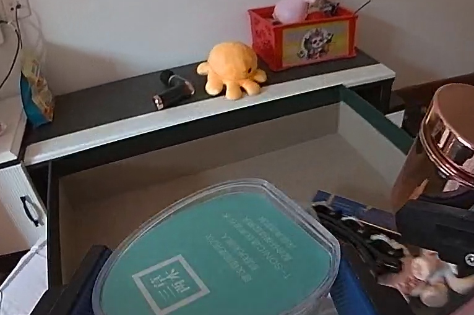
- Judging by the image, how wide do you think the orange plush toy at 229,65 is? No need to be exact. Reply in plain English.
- Width-wise, the orange plush toy at 229,65 comes in at 177 mm.
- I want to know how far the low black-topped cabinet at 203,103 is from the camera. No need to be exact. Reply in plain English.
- From the lens, the low black-topped cabinet at 203,103 is about 1084 mm away.
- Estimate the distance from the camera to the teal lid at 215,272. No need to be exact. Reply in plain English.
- The depth of the teal lid at 215,272 is 100 mm.
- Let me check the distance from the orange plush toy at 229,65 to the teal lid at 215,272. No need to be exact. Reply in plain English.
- The actual distance between the orange plush toy at 229,65 and the teal lid at 215,272 is close to 1025 mm.
